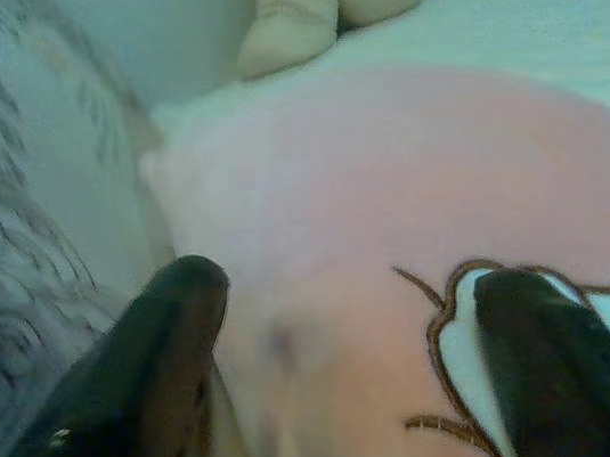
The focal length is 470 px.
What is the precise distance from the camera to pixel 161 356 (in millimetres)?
66

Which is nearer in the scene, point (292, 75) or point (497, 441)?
point (497, 441)

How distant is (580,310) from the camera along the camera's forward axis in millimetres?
75

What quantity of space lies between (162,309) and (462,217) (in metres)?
0.089

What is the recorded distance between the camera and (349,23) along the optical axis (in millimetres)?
973

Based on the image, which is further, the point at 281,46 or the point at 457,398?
the point at 281,46

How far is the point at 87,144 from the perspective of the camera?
35.3 cm

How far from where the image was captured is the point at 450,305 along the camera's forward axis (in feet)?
0.407

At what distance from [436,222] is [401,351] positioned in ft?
0.126

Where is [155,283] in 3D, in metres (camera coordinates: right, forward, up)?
(-0.027, 0.085, -0.010)

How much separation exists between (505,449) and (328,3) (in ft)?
3.252

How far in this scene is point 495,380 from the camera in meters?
0.086

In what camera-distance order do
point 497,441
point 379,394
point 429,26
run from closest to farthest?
point 497,441, point 379,394, point 429,26

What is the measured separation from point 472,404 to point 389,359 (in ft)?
0.082

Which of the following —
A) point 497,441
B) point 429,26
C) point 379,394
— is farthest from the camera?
point 429,26

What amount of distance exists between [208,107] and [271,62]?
157 mm

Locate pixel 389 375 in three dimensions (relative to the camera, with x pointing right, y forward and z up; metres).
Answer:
(0.021, 0.112, -0.036)

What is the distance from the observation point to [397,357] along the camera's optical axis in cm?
11.5

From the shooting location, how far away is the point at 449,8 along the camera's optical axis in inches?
34.93

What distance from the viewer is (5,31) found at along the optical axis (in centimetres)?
41.2

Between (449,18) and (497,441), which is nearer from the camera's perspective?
(497,441)

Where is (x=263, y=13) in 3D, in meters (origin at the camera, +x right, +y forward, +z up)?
(-0.083, 0.950, 0.434)

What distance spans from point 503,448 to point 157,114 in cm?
96.5
